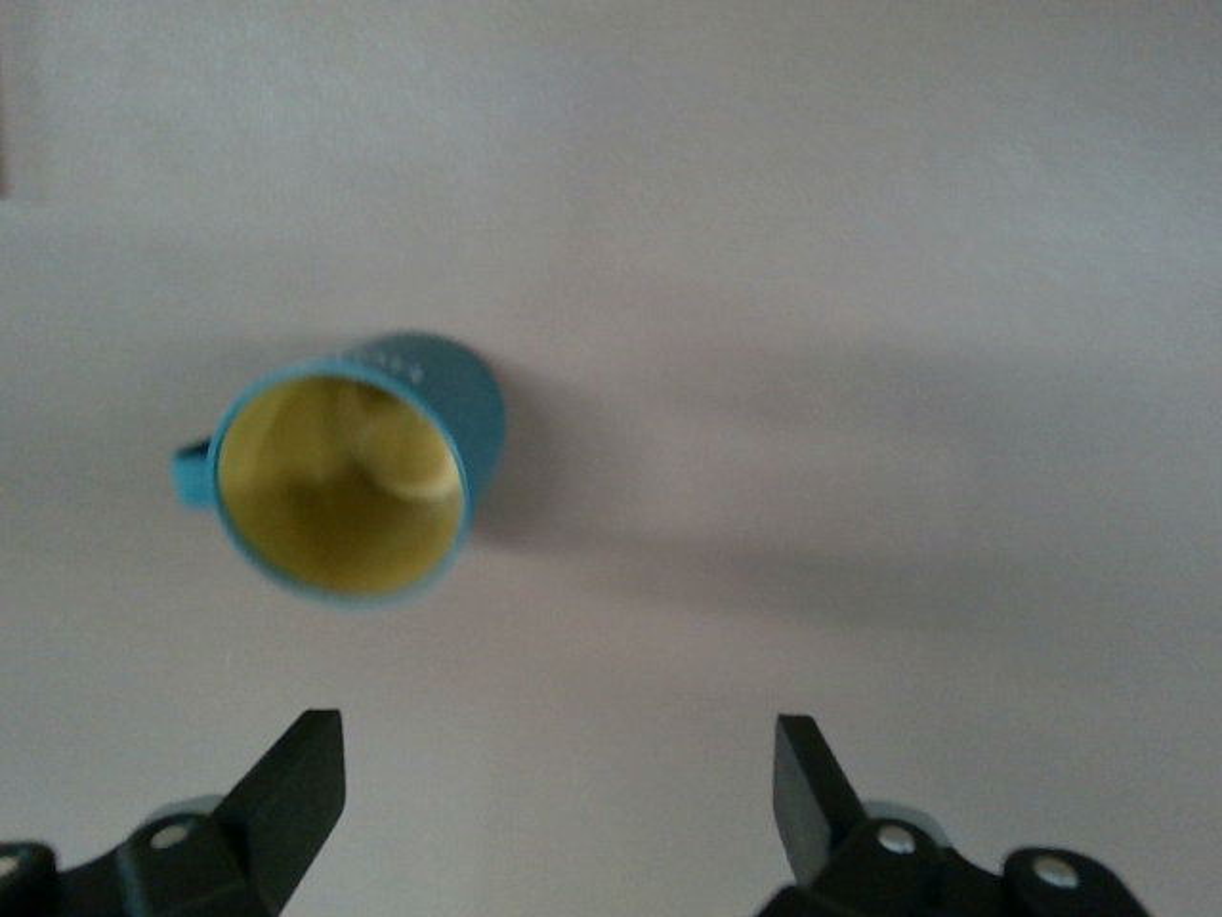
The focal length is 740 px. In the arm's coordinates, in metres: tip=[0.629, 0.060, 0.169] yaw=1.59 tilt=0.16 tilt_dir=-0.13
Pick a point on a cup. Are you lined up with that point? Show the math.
Cup: pixel (346, 469)
Going straight down, the gripper lands at: (596, 488)
Offset right in the image: about -0.110 m
Offset up in the image: about 0.012 m
Image right, in the arm's axes = (cos(yaw), sin(yaw)) = (cos(1.59), sin(1.59)) = (-0.019, 1.000)
Image up, in the arm's axes = (-sin(yaw), cos(yaw)) = (-1.000, -0.019)
Move = offset right * image right + offset up * image up = -0.110 * (-0.019, 1.000) + 0.012 * (-1.000, -0.019) = (-0.010, -0.110) m
Goal = tip + move = (0.629, 0.060) + (-0.010, -0.110) = (0.619, -0.050) m
Length of the move = sqrt((-0.010)^2 + (-0.110)^2) = 0.110 m
Lined up (within 0.02 m)? 0.110 >= 0.02, so no
